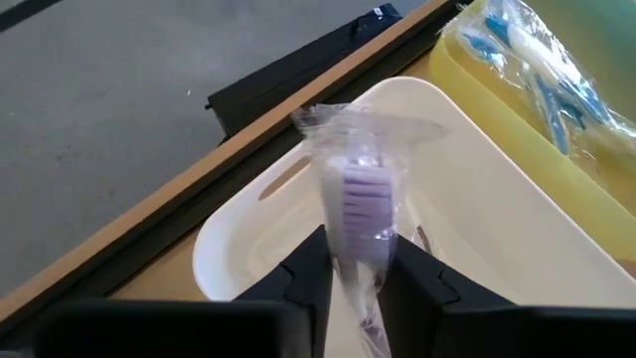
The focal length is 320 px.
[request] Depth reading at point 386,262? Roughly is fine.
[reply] 8 cm
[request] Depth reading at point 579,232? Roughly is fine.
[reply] 14 cm
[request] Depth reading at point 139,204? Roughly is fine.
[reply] 19 cm
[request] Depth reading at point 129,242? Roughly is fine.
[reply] 19 cm
